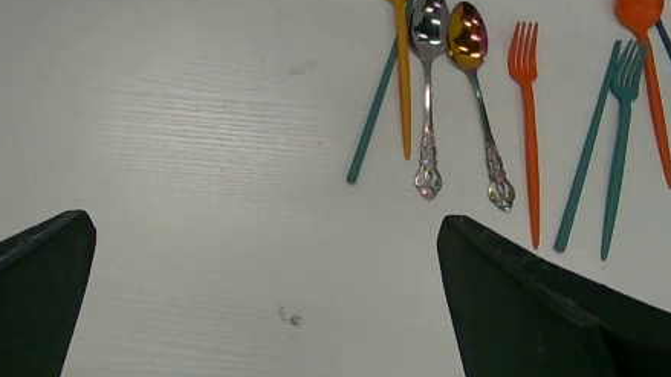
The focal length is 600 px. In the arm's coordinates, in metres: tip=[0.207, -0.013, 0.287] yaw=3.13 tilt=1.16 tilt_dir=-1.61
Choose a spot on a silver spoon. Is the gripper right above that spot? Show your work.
Silver spoon: pixel (428, 34)
Going straight down, the gripper lands at: (250, 291)
Gap right in the image ~ 0.132 m
Gap up in the image ~ 0.194 m
Image right, in the arm's axes = (cos(yaw), sin(yaw)) = (cos(3.13), sin(3.13)) = (-1.000, 0.012)
Image up, in the arm's axes = (-sin(yaw), cos(yaw)) = (-0.012, -1.000)
Move = gap right * image right + gap up * image up = 0.132 * (-1.000, 0.012) + 0.194 * (-0.012, -1.000) = (-0.134, -0.192) m
New position = tip + move = (0.207, -0.013) + (-0.134, -0.192) = (0.073, -0.205) m
Length of the move = sqrt((-0.134)**2 + (-0.192)**2) = 0.234 m
Lined up (within 0.02 m)? 0.234 >= 0.02, so no
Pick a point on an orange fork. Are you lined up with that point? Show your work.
Orange fork: pixel (398, 26)
Going straight down, the gripper lands at: (250, 291)
Gap right in the image ~ 0.112 m
Gap up in the image ~ 0.205 m
Image right, in the arm's axes = (cos(yaw), sin(yaw)) = (cos(3.13), sin(3.13)) = (-1.000, 0.012)
Image up, in the arm's axes = (-sin(yaw), cos(yaw)) = (-0.012, -1.000)
Move = gap right * image right + gap up * image up = 0.112 * (-1.000, 0.012) + 0.205 * (-0.012, -1.000) = (-0.114, -0.204) m
New position = tip + move = (0.207, -0.013) + (-0.114, -0.204) = (0.093, -0.217) m
Length of the move = sqrt((-0.114)**2 + (-0.204)**2) = 0.234 m
Lined up (within 0.02 m)? 0.234 >= 0.02, so no
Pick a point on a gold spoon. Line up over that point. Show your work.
Gold spoon: pixel (468, 41)
Going straight down, the gripper lands at: (250, 291)
Gap right in the image ~ 0.163 m
Gap up in the image ~ 0.188 m
Image right, in the arm's axes = (cos(yaw), sin(yaw)) = (cos(3.13), sin(3.13)) = (-1.000, 0.012)
Image up, in the arm's axes = (-sin(yaw), cos(yaw)) = (-0.012, -1.000)
Move = gap right * image right + gap up * image up = 0.163 * (-1.000, 0.012) + 0.188 * (-0.012, -1.000) = (-0.165, -0.186) m
New position = tip + move = (0.207, -0.013) + (-0.165, -0.186) = (0.042, -0.199) m
Length of the move = sqrt((-0.165)**2 + (-0.186)**2) = 0.249 m
Lined up before the move (within 0.02 m)? 0.249 >= 0.02, so no
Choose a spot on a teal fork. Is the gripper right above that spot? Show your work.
Teal fork: pixel (622, 133)
Going straight down, the gripper lands at: (250, 291)
Gap right in the image ~ 0.287 m
Gap up in the image ~ 0.121 m
Image right, in the arm's axes = (cos(yaw), sin(yaw)) = (cos(3.13), sin(3.13)) = (-1.000, 0.012)
Image up, in the arm's axes = (-sin(yaw), cos(yaw)) = (-0.012, -1.000)
Move = gap right * image right + gap up * image up = 0.287 * (-1.000, 0.012) + 0.121 * (-0.012, -1.000) = (-0.288, -0.118) m
New position = tip + move = (0.207, -0.013) + (-0.288, -0.118) = (-0.081, -0.131) m
Length of the move = sqrt((-0.288)**2 + (-0.118)**2) = 0.311 m
Lined up (within 0.02 m)? 0.311 >= 0.02, so no
